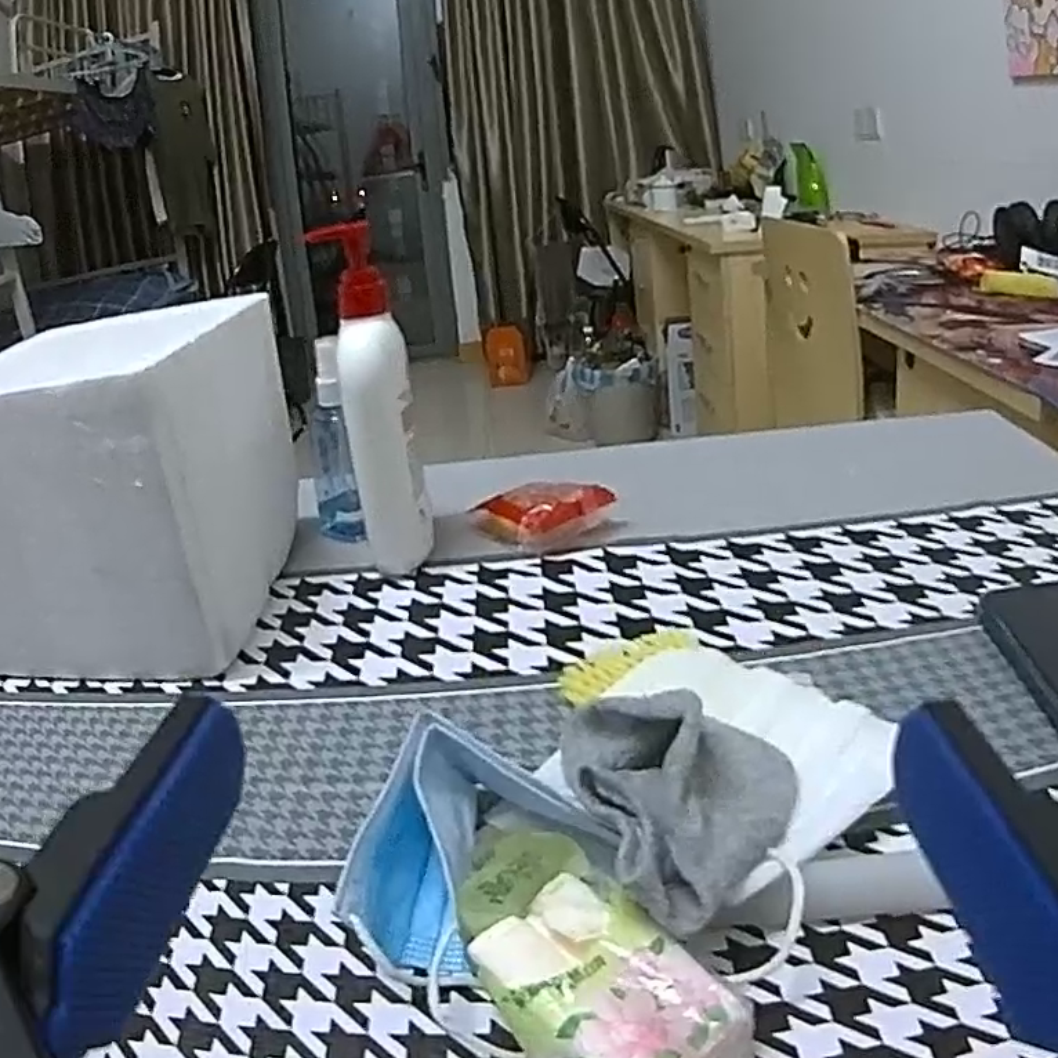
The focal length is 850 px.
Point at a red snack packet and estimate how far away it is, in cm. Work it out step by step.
Position in the image: (544, 513)
Endpoints: (471, 513), (607, 513)
Apparent span = 607 - 471 = 136 px
Real span ≈ 8.5 cm
Distance = focal length * real span / apparent span = 850 * 8.5 / 136 = 53.1 cm
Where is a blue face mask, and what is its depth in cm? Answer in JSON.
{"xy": [415, 841], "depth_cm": 24.9}
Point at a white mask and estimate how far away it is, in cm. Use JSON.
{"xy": [807, 721], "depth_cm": 29.8}
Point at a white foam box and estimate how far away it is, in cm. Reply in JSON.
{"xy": [109, 479], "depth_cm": 34.6}
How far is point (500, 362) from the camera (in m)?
3.568
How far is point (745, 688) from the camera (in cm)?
31.4
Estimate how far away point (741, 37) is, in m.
3.062
